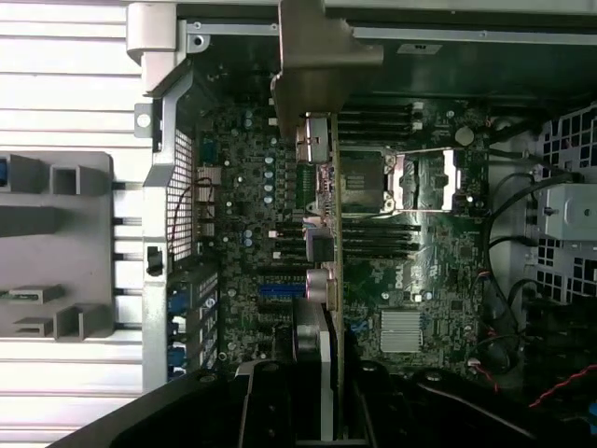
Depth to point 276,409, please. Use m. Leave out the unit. 0.084
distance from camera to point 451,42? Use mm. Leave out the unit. 245
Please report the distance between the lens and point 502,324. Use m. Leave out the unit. 0.390
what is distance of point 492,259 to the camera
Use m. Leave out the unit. 0.399
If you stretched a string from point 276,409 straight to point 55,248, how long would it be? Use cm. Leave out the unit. 41.7
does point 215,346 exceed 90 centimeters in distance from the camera No
